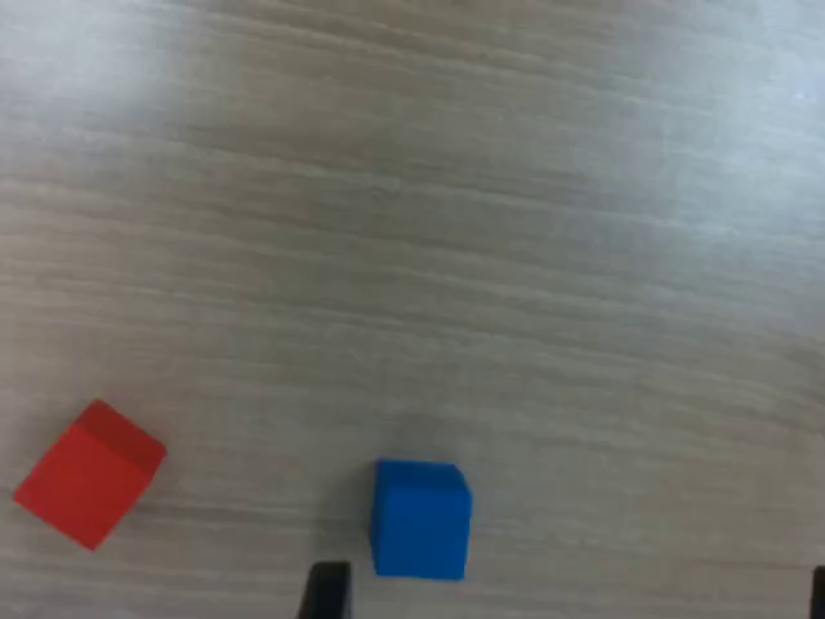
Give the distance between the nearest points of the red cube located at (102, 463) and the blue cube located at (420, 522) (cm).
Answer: 6.0 cm
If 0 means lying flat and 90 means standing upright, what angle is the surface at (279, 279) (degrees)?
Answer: 0 deg
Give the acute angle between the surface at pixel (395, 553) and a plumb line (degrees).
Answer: 89 deg
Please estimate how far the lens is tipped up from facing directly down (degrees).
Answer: 11 deg
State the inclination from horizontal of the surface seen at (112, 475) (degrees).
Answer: 3 deg
